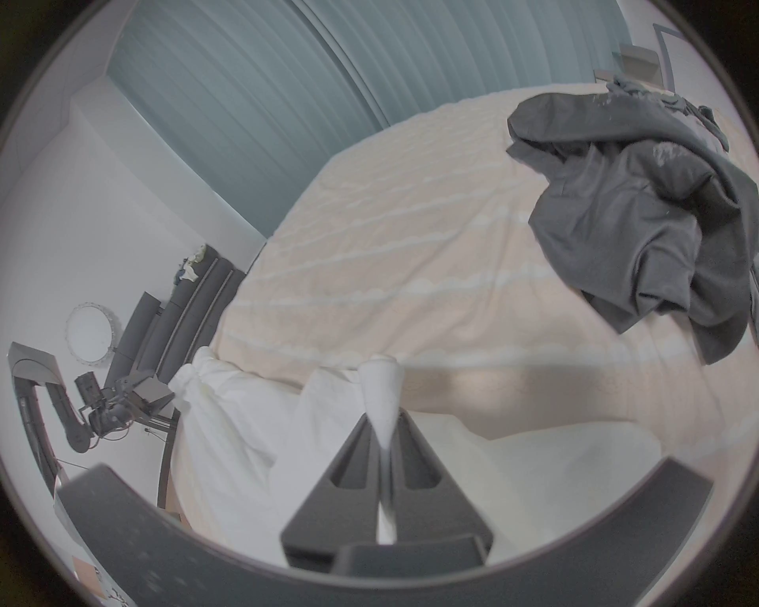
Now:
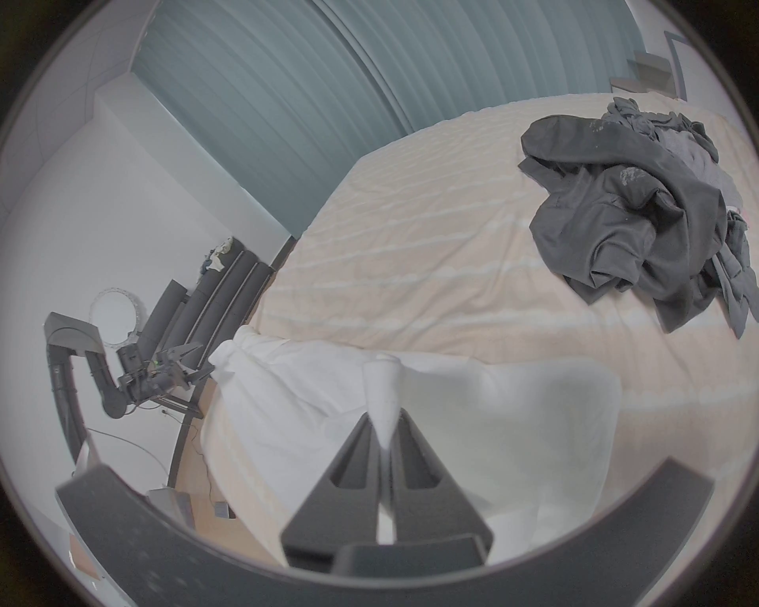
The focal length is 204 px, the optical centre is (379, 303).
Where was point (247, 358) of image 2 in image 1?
[201, 389]
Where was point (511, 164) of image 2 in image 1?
[498, 149]
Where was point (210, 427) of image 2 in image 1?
[177, 458]
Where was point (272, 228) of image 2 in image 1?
[247, 233]
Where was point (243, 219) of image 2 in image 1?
[217, 224]
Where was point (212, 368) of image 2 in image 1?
[173, 395]
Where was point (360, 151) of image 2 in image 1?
[335, 149]
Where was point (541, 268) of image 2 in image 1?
[550, 280]
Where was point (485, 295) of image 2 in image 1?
[474, 320]
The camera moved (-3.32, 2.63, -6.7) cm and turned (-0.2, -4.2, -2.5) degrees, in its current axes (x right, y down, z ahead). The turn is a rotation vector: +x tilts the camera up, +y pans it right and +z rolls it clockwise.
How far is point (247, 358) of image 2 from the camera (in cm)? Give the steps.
Same point in image 1: (201, 389)
Lens distortion: too large to triangulate
Depth by eye: about 35.4 cm
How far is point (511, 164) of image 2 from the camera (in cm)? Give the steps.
Same point in image 1: (498, 149)
Lens distortion: too large to triangulate
Depth by eye: about 31.7 cm
